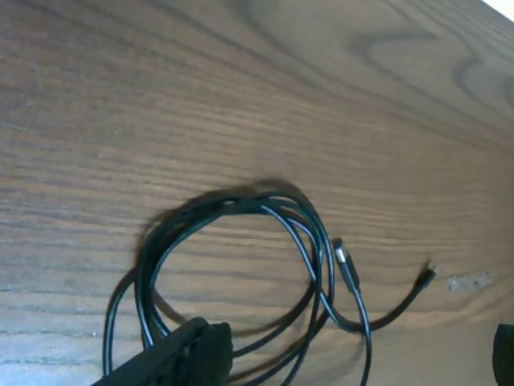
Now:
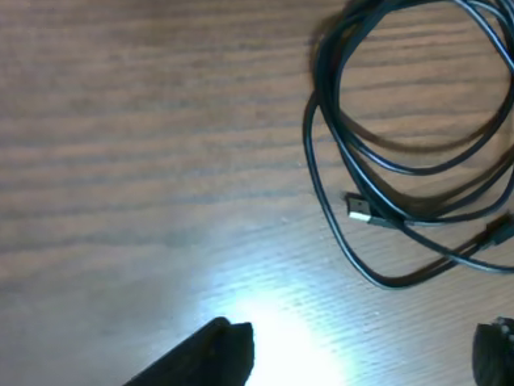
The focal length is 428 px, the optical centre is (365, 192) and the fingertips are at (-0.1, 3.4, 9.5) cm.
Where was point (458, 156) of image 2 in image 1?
[252, 344]
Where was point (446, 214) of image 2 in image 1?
out of view
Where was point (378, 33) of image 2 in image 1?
[208, 229]
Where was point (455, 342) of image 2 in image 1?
out of view
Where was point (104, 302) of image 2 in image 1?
out of view
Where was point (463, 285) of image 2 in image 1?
out of view
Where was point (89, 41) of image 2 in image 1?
out of view
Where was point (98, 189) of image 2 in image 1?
out of view
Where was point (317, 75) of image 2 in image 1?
[142, 256]
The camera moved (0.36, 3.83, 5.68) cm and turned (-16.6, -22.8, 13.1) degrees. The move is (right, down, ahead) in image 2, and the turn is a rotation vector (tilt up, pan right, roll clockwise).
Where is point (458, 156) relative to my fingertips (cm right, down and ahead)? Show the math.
Match in image 1: (252, 344)
Lens distortion: small
With the camera's turn undone = (252, 344) rotated by (16.6, 22.8, -13.1) degrees = (447, 214)
Shift in y = 214 − 156 = 58 px
Pixels from centre = 214 − 192 = 22 px
Depth = (focal length × move down − pixels from centre × move ahead) / shift = (428 × 3.83 − 22 × 5.68) / 58 = (1639.24 − 124.96) / 58 = 1514.28 / 58 = 26.1 cm
Right of the camera = (x − centre x) × depth / focal length = (458 − 365) × 26.1 / 428 = 5.7 cm
Down from the camera = (y − centre y) × depth / focal length = (156 − 192) × 26.1 / 428 = -2.2 cm
From the fingertips = (right, down, depth) − fingertips = (5.7, -2.2, 26.1) − (-0.1, 3.4, 9.5) = (5.8, -5.6, 16.6) cm
Between the fingers? no
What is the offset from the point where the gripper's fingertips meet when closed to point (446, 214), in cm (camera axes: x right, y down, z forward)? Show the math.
Match in image 1: out of view, so can't triangulate
Depth ≈ 27.1 cm
Right of the camera = (x − centre x) × depth / focal length = (446 − 365) × 27.1 / 428 = 5.1 cm
Down from the camera = (y − centre y) × depth / focal length = (214 − 192) × 27.1 / 428 = 1.4 cm
From the fingertips = (right, down, depth) − fingertips = (5.1, 1.4, 27.1) − (-0.1, 3.4, 9.5) = (5.2, -2.0, 17.6) cm
Between the fingers? no
